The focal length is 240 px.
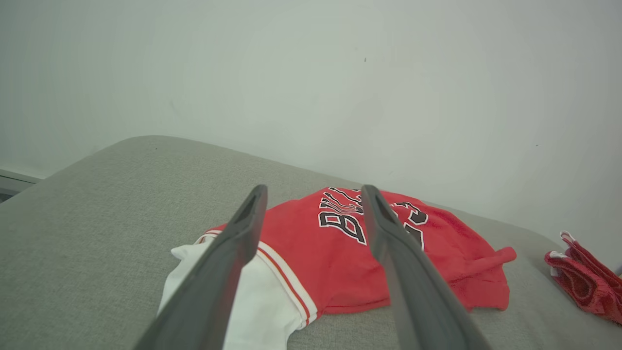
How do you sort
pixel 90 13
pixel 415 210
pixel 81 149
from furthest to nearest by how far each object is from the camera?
pixel 81 149 → pixel 90 13 → pixel 415 210

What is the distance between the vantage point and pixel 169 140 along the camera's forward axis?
458 mm

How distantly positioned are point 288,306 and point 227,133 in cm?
47.0

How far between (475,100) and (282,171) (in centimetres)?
51.3

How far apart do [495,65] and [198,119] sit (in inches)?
28.26

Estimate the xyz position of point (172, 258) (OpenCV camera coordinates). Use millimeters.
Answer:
(-134, 88, 229)

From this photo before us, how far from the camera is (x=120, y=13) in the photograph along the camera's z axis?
18.31 inches

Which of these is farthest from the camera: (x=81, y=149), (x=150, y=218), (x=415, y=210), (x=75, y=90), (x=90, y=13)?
(x=81, y=149)

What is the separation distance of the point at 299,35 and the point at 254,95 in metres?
0.161

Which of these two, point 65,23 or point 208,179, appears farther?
point 65,23

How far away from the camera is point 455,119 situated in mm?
599

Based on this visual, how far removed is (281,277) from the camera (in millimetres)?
207

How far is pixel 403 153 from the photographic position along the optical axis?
631 millimetres

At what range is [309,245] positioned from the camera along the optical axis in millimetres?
243

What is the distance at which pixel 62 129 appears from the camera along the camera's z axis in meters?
0.554

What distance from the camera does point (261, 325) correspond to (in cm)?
18.3

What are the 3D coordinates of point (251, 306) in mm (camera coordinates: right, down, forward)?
(-46, 110, 187)

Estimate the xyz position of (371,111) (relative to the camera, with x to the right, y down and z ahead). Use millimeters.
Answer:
(149, -139, 577)

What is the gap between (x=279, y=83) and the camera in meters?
0.540

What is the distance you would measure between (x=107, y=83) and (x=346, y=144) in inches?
22.52

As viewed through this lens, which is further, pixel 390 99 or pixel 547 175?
pixel 547 175

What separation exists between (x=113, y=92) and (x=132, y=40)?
0.127 m

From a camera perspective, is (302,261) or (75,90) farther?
(75,90)
